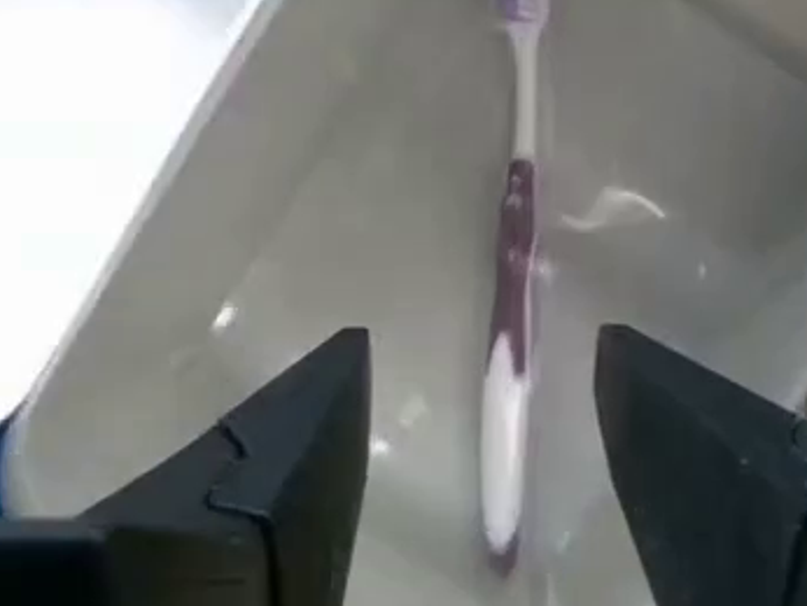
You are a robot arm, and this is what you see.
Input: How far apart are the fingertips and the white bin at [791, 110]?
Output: Around 0.148 m to the white bin at [791, 110].
